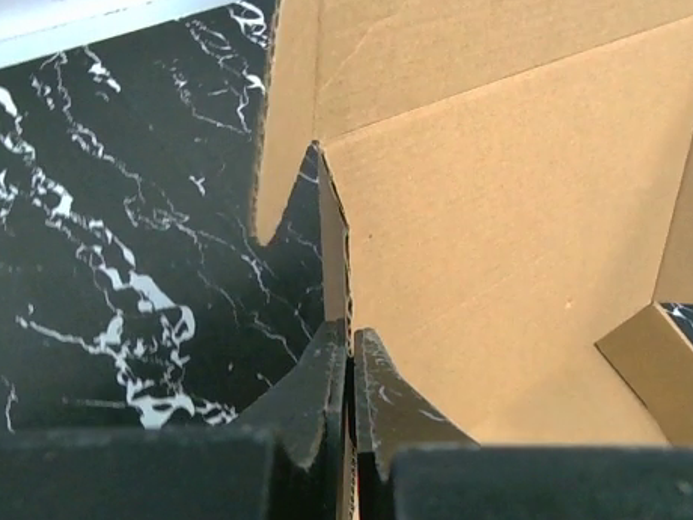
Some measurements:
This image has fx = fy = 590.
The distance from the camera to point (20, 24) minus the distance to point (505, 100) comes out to 7.8 inches.
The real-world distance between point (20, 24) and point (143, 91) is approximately 3.5 inches.
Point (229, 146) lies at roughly 16.1 inches from the camera.
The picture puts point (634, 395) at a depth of 16.2 inches.
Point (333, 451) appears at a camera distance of 3.0 inches.
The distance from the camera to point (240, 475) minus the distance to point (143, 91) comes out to -14.5 inches.
